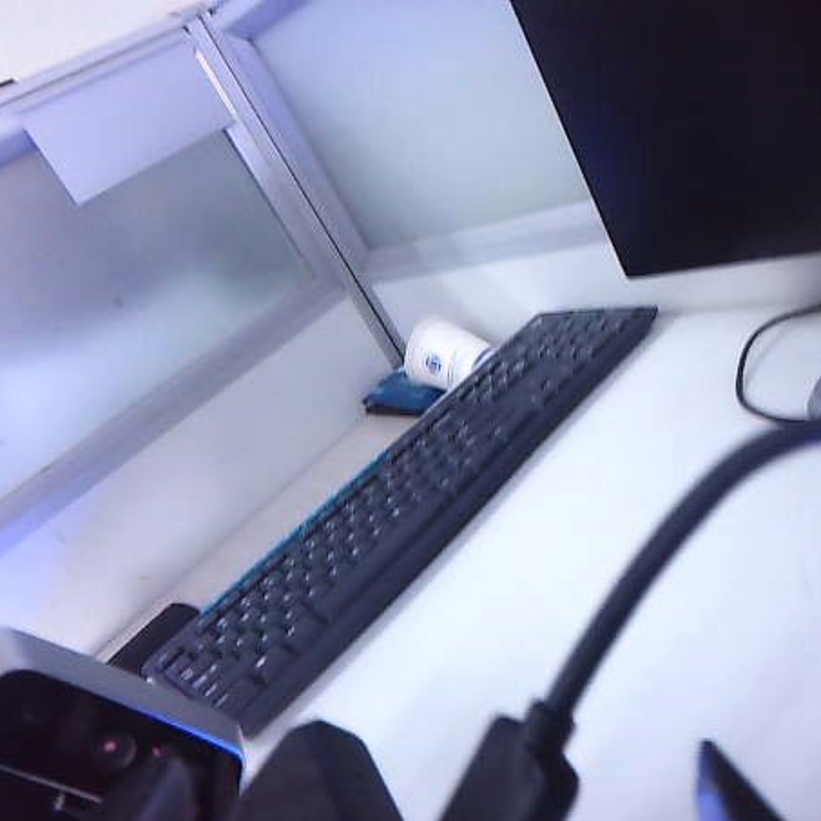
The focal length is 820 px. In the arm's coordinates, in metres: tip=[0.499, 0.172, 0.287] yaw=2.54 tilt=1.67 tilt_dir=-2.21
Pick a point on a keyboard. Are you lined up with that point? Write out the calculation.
Keyboard: at (267, 638)
Spot straight below the gripper: (471, 789)
Error right in the image ≈ -0.243 m
Error up in the image ≈ 0.323 m
Image right, in the arm's axes = (cos(yaw), sin(yaw)) = (cos(2.54), sin(2.54)) = (-0.824, 0.566)
Image up, in the arm's axes = (-sin(yaw), cos(yaw)) = (-0.566, -0.824)
Move = error right · image right + error up · image up = -0.243 · (-0.824, 0.566) + 0.323 · (-0.566, -0.824) = (0.017, -0.404) m
Goal = tip + move = (0.499, 0.172) + (0.017, -0.404) = (0.516, -0.232) m
Distance to move = √(0.017² + (-0.404)²) = 0.404 m
Lined up (within 0.02 m)? 0.404 ≥ 0.02, so no
